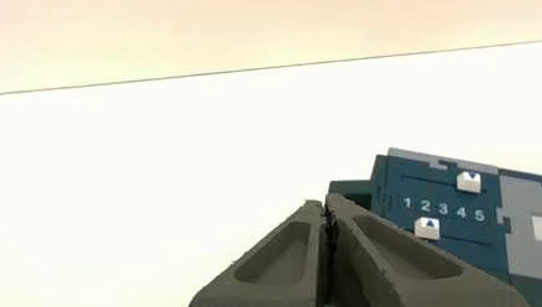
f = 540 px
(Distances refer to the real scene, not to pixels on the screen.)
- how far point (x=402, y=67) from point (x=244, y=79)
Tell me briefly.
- Around 20.9cm.
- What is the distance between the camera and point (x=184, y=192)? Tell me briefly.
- 55.3cm or so.
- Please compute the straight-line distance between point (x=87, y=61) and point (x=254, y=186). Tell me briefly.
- ~24.7cm
